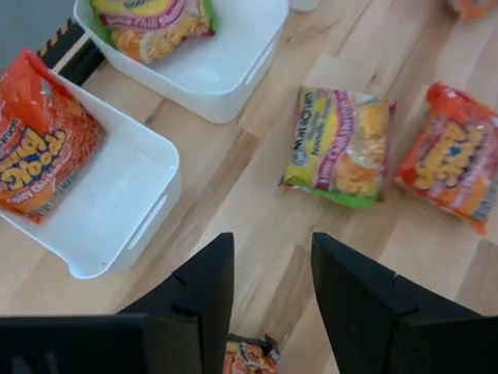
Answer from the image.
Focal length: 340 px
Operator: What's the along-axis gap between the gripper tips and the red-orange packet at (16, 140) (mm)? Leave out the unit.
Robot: 202
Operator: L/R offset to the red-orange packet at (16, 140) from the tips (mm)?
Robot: 216 left
